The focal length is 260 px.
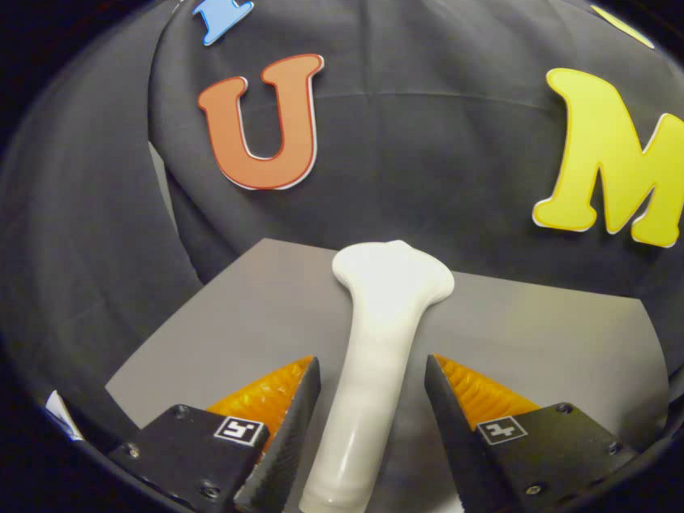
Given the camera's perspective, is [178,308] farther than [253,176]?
Yes

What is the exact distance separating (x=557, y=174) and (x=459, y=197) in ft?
0.555

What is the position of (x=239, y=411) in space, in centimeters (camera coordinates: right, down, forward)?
(-4.3, 6.8, 7.8)

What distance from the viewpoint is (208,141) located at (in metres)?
0.452

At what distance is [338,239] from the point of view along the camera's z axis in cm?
49.2

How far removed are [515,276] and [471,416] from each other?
41.7 cm

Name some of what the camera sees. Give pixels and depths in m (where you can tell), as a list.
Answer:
- white garment steamer [369,368]
- grey table [548,343]
- black cloth wall [434,140]: 0.325 m

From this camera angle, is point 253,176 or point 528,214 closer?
point 528,214

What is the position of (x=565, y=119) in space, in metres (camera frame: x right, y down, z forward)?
(0.308, -0.231, 0.211)

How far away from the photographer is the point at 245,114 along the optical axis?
397mm

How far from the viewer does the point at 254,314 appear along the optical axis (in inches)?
7.55

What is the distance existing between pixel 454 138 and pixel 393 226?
19.6 cm

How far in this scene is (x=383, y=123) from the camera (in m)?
0.335

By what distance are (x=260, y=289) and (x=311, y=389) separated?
0.123 m

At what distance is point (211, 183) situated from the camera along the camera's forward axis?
501mm

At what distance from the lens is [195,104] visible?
1.312 feet

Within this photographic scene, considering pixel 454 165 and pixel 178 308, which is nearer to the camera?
pixel 454 165

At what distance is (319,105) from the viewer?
0.348 metres
